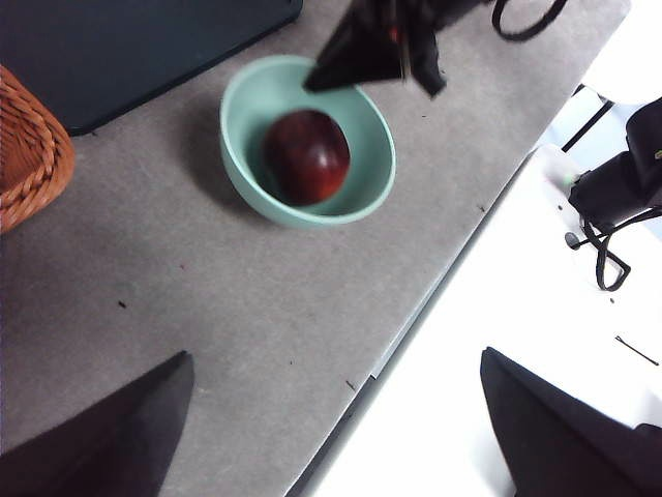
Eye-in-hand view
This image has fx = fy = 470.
### Figure out if the end effector must move up or down in its own image frame to point at the bowl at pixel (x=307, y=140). Answer in a sentence.
For pointing at the bowl, the required shift in the wrist image is up.

### What is the remaining forward travel for the fingers to reach the bowl? Answer in a sentence.
Only counting the approach direction, the bowl is forward of the fingertip plane by 218 millimetres.

### Is the bowl sitting left or right of the fingertips? Answer in a sentence.
With the gripper as reference, the bowl sits to the left.

